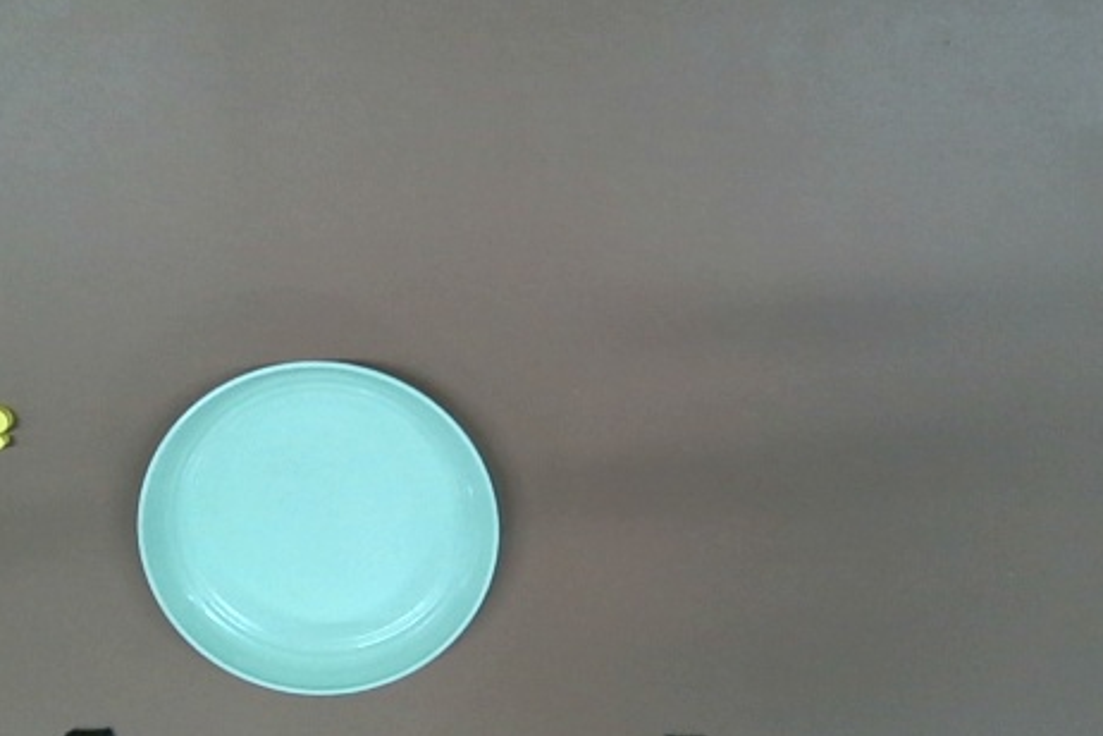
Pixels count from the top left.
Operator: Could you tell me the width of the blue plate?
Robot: 7.7 inches.
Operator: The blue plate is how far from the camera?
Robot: 21.0 inches.
